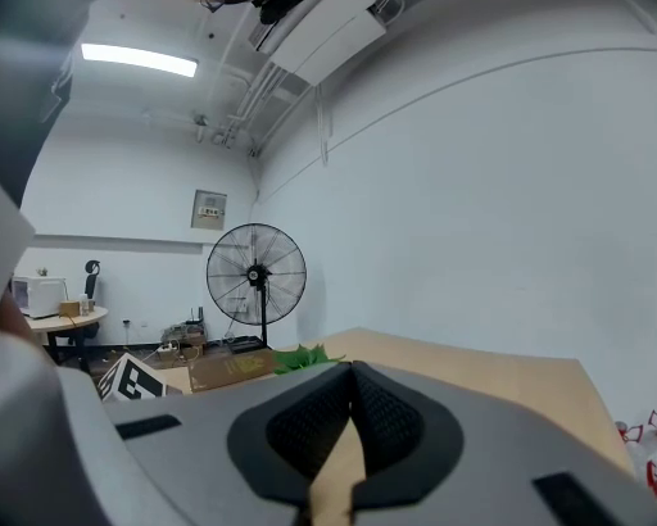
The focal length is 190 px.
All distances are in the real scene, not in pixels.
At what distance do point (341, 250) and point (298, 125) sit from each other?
5.770 feet

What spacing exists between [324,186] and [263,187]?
145.6cm

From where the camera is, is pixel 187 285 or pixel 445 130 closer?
pixel 445 130

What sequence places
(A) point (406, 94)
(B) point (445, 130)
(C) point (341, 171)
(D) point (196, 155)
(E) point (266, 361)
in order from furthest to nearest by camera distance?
(D) point (196, 155), (C) point (341, 171), (A) point (406, 94), (B) point (445, 130), (E) point (266, 361)

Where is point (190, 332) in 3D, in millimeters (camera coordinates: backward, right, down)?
(-2129, -1756, 864)

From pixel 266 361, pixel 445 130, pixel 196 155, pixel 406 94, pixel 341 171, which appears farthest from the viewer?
pixel 196 155

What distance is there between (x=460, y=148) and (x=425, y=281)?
2.259ft

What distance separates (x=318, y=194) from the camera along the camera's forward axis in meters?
1.604

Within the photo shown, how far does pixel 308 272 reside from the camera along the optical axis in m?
1.641

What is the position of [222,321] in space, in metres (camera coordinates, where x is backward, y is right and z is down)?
(-2.575, -1.530, 0.824)

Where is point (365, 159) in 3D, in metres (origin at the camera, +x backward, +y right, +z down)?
(-1.223, 0.239, -0.711)

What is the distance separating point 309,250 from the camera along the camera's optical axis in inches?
64.62

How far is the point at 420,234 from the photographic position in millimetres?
897

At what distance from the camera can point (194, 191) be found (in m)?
2.355

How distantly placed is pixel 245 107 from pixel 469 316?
2.971 meters

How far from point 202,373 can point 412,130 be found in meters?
1.402

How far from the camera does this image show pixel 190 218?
2343mm

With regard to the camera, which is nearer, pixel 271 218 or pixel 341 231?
pixel 341 231

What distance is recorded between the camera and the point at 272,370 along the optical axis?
1.323 ft

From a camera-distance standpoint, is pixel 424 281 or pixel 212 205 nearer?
pixel 424 281

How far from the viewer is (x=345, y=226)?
1.325m

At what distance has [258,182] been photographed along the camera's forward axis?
9.284 ft

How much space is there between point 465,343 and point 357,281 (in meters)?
0.705
